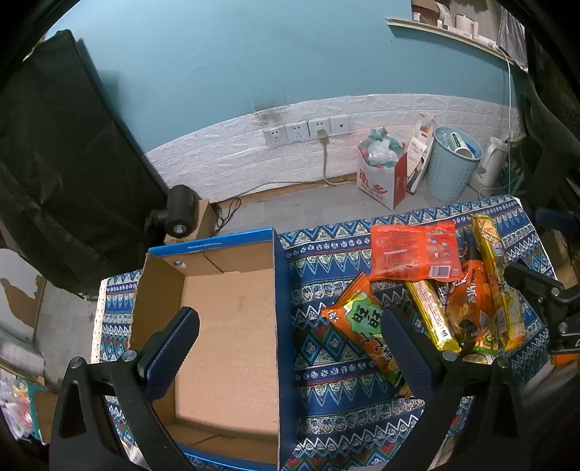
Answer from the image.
how much deeper in the frame is the empty blue cardboard box located at <225, 326> than the patterned cloth located at <326, 366>
(Unit: mm) Just the number.
74
Between the light blue bin located at <453, 167> and the empty blue cardboard box located at <225, 326>, what's the distance? (Unit: mm) Just the number.
938
I want to know how far the small carton located at <206, 221> is from the camera. (Unit: mm) Just the number.
927
How far away does the light blue bin located at <453, 167> sit from the point where this was shot? (Unit: mm) Just the number.
667
Which lies at the greater depth: pixel <143, 240> or pixel <110, 211>?
pixel <143, 240>
Need depth of pixel <251, 233> from the camera. (Unit: mm) Just the number.
296
